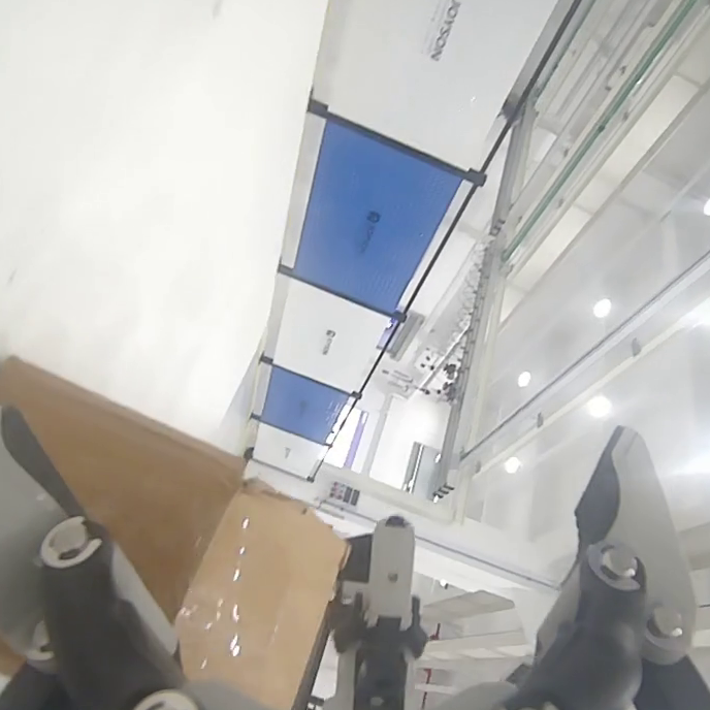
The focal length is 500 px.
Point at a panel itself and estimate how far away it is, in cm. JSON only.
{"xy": [376, 210], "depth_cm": 352.5}
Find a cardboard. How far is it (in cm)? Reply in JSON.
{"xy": [173, 501], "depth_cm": 14.3}
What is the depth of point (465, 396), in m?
7.015
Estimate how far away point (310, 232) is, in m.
3.848
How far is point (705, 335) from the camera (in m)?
4.764
